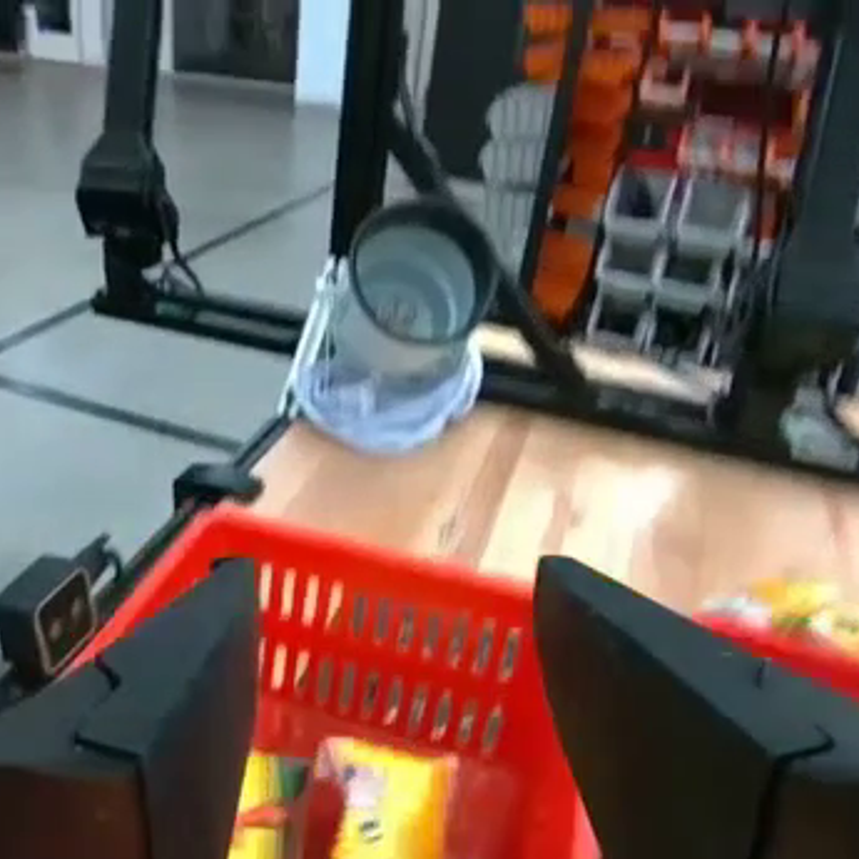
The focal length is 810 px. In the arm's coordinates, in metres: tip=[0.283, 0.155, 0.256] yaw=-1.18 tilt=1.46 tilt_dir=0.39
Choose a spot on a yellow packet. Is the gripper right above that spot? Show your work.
Yellow packet: at (389, 855)
Spot straight below the gripper: below the image
Error right in the image ≈ 0.009 m
Error up in the image ≈ 0.030 m
Image right, in the arm's axes = (cos(yaw), sin(yaw)) = (cos(-1.18), sin(-1.18)) = (0.381, -0.925)
Image up, in the arm's axes = (-sin(yaw), cos(yaw)) = (0.925, 0.381)
Move = error right × image right + error up × image up = 0.009 × (0.381, -0.925) + 0.030 × (0.925, 0.381) = (0.031, 0.003) m
Target = tip + move = (0.283, 0.155) + (0.031, 0.003) = (0.314, 0.158) m
Distance to move = √(0.031² + 0.003²) = 0.031 m
Lined up (within 0.02 m)? 0.031 ≥ 0.02, so no
